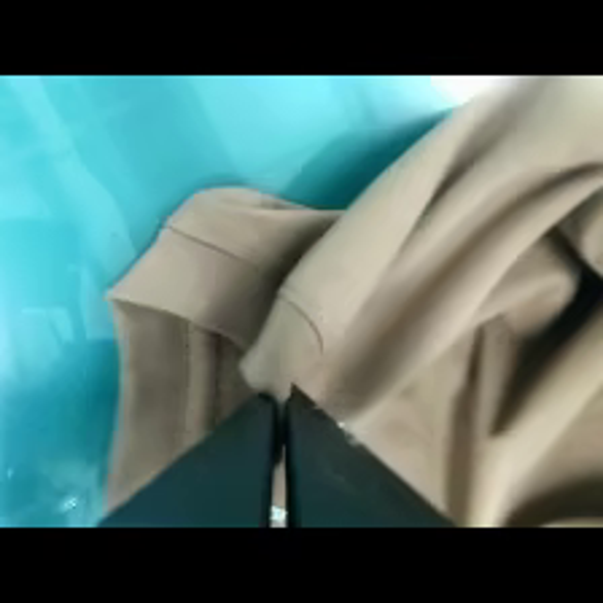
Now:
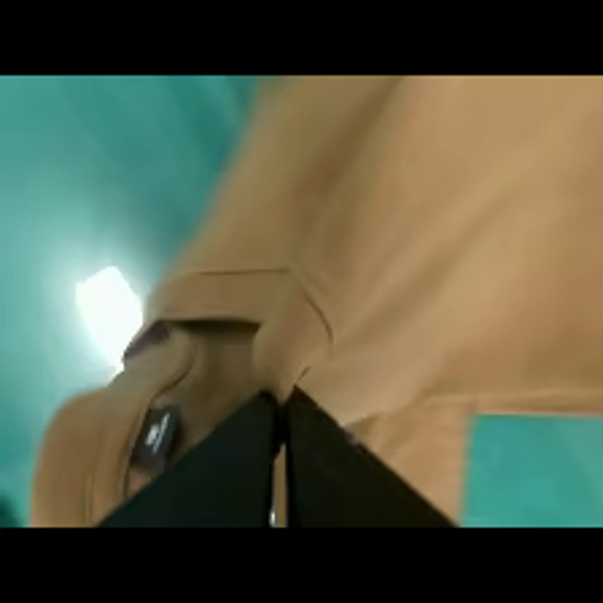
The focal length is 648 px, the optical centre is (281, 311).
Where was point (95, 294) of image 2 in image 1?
out of view
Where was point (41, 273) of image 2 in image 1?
out of view
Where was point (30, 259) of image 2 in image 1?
out of view
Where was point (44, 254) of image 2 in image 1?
out of view
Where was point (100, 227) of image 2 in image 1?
out of view
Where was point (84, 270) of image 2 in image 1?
out of view
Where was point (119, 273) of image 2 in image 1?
out of view
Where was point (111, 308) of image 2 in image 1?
out of view
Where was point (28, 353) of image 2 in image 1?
out of view
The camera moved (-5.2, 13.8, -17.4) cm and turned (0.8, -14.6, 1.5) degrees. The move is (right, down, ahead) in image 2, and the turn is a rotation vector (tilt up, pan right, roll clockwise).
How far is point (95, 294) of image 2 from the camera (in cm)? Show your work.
In image 1: out of view, so can't triangulate
Estimated depth ≈ 39.2 cm
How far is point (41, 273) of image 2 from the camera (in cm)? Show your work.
In image 1: out of view, so can't triangulate
Estimated depth ≈ 39.0 cm
